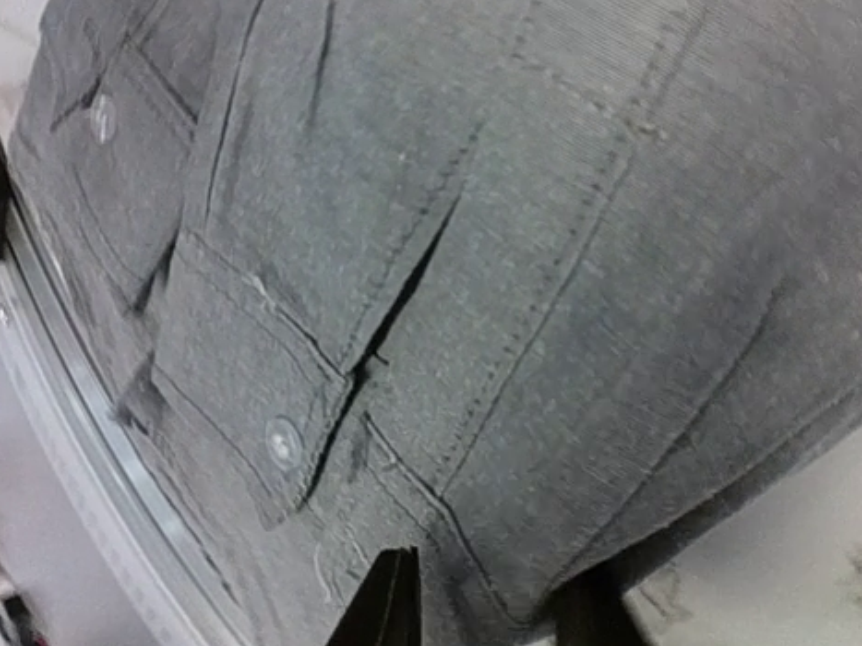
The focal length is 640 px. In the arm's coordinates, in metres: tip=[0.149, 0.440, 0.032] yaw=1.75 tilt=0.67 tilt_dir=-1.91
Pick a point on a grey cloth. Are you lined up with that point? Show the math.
Grey cloth: pixel (504, 183)
Spot straight below the gripper: (479, 567)
Gap right in the picture ≈ 0.001 m
Gap up in the picture ≈ 0.061 m
Picture right, in the arm's axes = (cos(yaw), sin(yaw)) = (cos(1.75), sin(1.75)) = (-0.178, 0.984)
Picture up, in the arm's axes = (-sin(yaw), cos(yaw)) = (-0.984, -0.178)
Move = gap right × picture right + gap up × picture up = 0.001 × (-0.178, 0.984) + 0.061 × (-0.984, -0.178) = (-0.060, -0.010) m
New position = tip + move = (0.149, 0.440) + (-0.060, -0.010) = (0.089, 0.430) m
Length of the move = √((-0.060)² + (-0.010)²) = 0.061 m
Lined up (within 0.02 m)? 0.061 ≥ 0.02, so no
